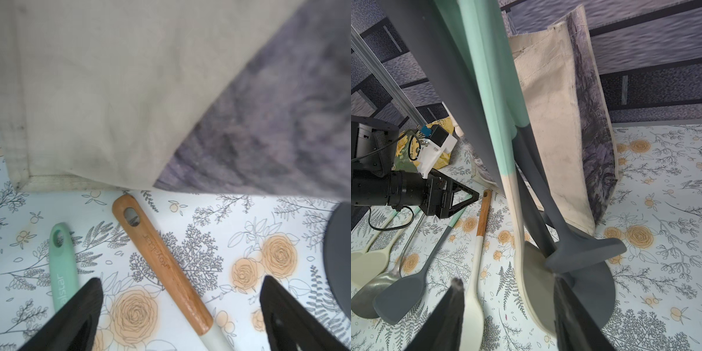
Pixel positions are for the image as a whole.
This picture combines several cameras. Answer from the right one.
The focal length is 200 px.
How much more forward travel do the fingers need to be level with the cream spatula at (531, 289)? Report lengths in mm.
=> 61 mm
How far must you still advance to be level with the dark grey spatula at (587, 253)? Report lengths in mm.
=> 78 mm
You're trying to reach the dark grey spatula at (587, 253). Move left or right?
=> right
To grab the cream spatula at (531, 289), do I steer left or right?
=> right
